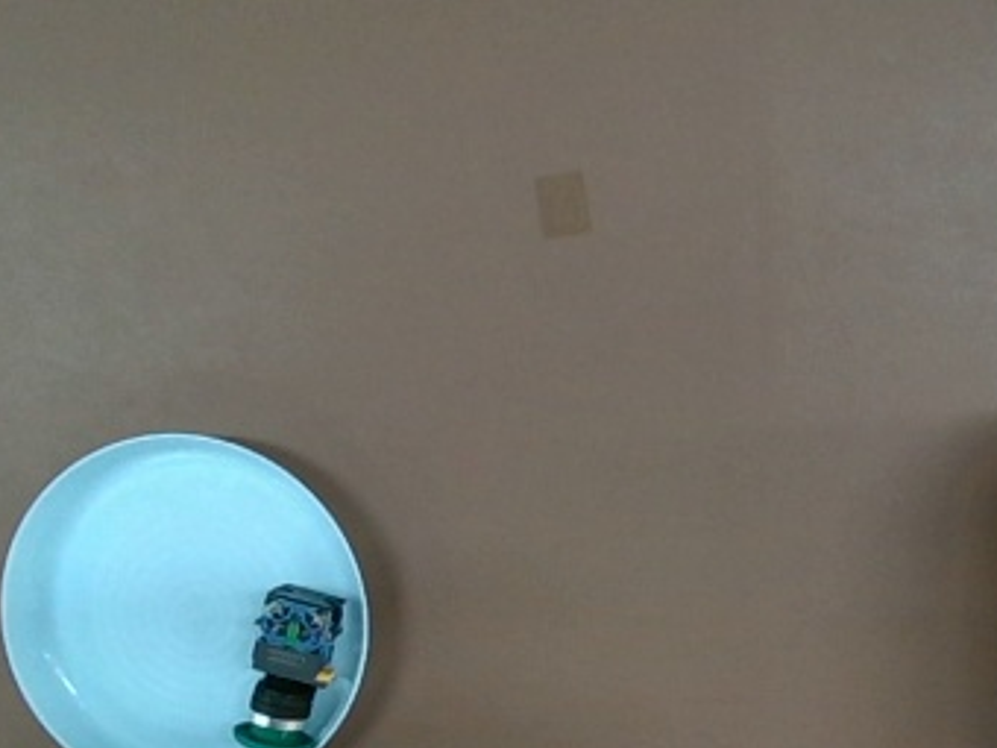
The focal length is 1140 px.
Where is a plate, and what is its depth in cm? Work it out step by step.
Pixel: (124, 602)
Opposite edges: (1, 617), (370, 617)
Apparent size = 370 - 1 = 369 px
Real size ~ 18.8 cm
Depth = focal length * real size / apparent size = 1140 * 18.8 / 369 = 58.1 cm
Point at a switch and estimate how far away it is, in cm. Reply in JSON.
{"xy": [291, 667], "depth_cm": 54.9}
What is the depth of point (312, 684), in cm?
55.4
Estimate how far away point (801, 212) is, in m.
0.54
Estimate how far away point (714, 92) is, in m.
0.53
